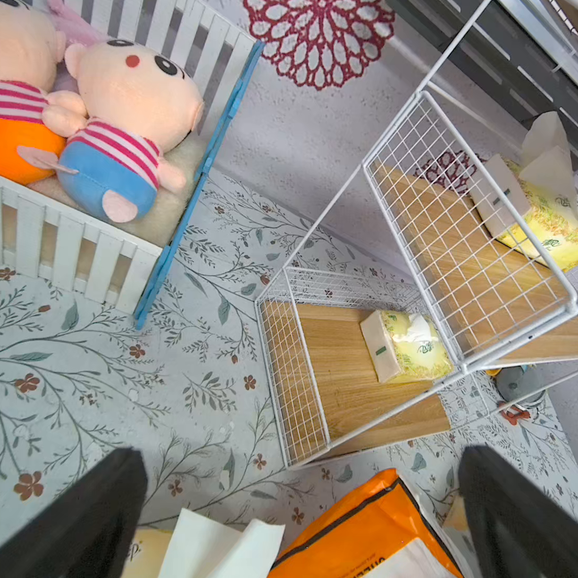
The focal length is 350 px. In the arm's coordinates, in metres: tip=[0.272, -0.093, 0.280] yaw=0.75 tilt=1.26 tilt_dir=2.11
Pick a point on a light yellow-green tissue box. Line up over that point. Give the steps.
Light yellow-green tissue box: pixel (407, 349)
Going straight down, the gripper lands at: (115, 555)
Gap right in the image ≈ 0.296 m
Gap up in the image ≈ 0.223 m
Image right, in the arm's axes = (cos(yaw), sin(yaw)) = (cos(0.75), sin(0.75)) = (0.732, 0.682)
Image up, in the arm's axes = (-sin(yaw), cos(yaw)) = (-0.682, 0.732)
Move = gap right * image right + gap up * image up = 0.296 * (0.732, 0.682) + 0.223 * (-0.682, 0.732) = (0.065, 0.365) m
New position = tip + move = (0.272, -0.093) + (0.065, 0.365) = (0.337, 0.272) m
Distance to move = sqrt(0.065^2 + 0.365^2) = 0.371 m
Lined up already (within 0.02 m)? 0.371 >= 0.02, so no
